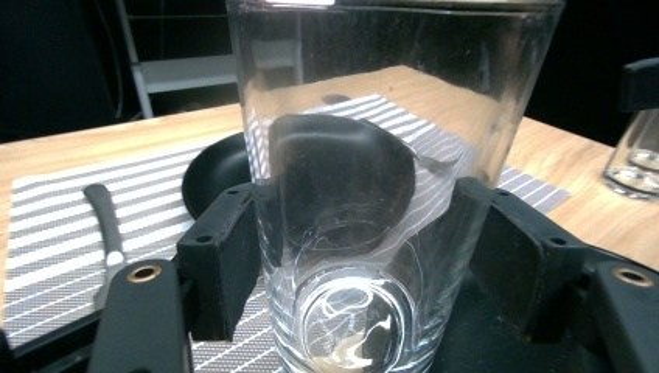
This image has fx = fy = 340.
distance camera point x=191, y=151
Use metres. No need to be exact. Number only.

0.37

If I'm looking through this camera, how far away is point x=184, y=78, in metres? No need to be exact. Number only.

1.67

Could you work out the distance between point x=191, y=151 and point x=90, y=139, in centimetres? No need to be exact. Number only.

12

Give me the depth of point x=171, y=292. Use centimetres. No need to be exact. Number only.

6

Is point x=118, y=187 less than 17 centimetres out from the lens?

No.

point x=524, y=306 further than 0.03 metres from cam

Yes.

